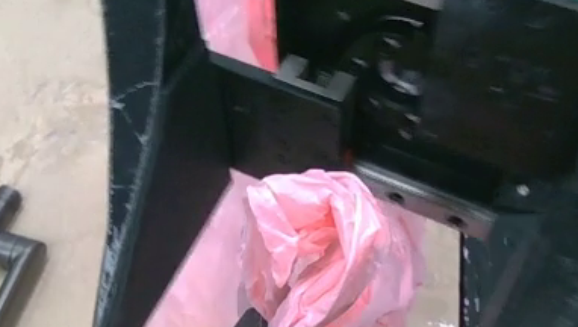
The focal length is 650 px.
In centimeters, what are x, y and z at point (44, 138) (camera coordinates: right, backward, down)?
(-20.3, -55.1, -2.0)

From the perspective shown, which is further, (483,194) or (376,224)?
(483,194)

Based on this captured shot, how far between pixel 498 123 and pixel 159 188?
86 millimetres

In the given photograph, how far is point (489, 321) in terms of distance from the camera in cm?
14.1

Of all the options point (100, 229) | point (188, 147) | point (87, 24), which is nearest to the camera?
point (188, 147)

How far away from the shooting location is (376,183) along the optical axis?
198 mm

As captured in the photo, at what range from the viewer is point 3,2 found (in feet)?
2.130

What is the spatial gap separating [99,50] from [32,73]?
6.3 cm

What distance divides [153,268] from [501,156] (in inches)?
3.83

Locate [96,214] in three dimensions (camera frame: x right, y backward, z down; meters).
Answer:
(-0.149, -0.508, 0.040)

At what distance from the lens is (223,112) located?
0.195 metres

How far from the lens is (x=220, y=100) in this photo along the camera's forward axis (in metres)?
0.191

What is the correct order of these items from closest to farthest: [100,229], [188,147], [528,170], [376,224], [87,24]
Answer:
[376,224]
[528,170]
[188,147]
[100,229]
[87,24]

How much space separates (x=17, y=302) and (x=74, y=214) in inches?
3.33

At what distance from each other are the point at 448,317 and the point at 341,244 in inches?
15.04

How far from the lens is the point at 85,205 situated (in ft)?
1.679

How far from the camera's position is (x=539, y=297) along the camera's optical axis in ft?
0.440

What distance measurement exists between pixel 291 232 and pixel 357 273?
1.5 cm

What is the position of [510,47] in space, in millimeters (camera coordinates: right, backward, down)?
(46, -134, -24)

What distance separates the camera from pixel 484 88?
0.145 meters

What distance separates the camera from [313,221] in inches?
4.90

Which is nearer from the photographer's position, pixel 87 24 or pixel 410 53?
pixel 410 53

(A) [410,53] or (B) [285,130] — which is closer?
(A) [410,53]
